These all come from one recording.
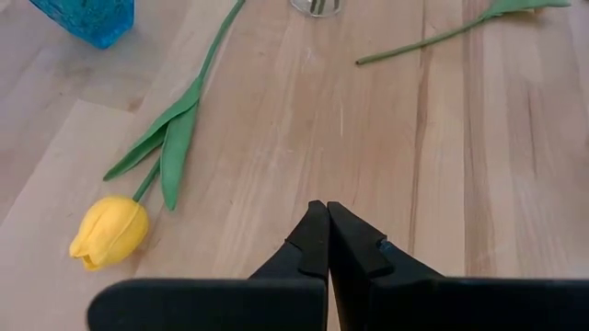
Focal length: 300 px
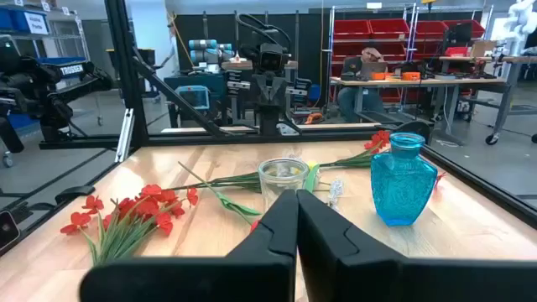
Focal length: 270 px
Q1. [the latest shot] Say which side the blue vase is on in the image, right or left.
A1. right

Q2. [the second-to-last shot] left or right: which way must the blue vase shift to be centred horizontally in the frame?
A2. right

